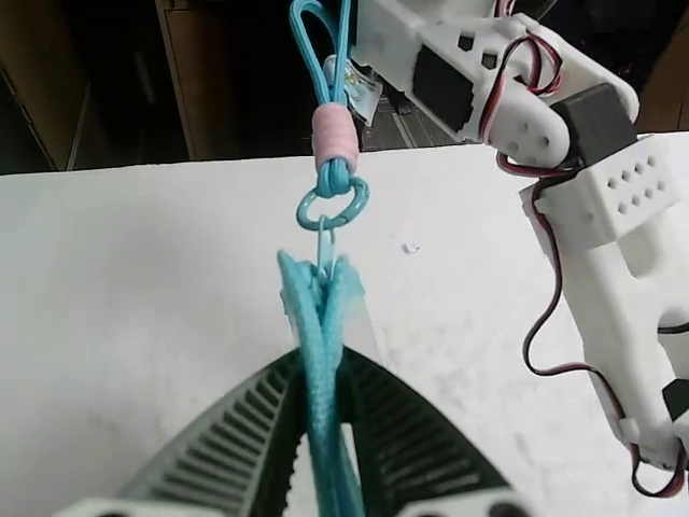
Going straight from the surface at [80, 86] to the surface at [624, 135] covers 66.0 inches.
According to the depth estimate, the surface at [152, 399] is 14.7 inches from the camera.
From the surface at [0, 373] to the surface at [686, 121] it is 84.9 inches.
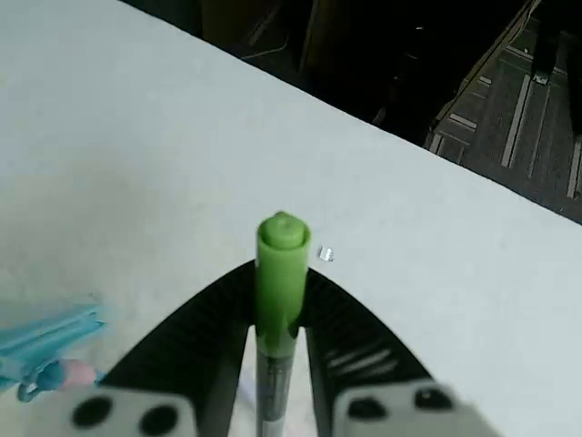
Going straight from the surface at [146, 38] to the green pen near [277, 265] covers 17.3 inches.
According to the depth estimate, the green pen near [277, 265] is 4.4 inches from the camera.
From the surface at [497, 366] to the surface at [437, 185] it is 7.2 inches.
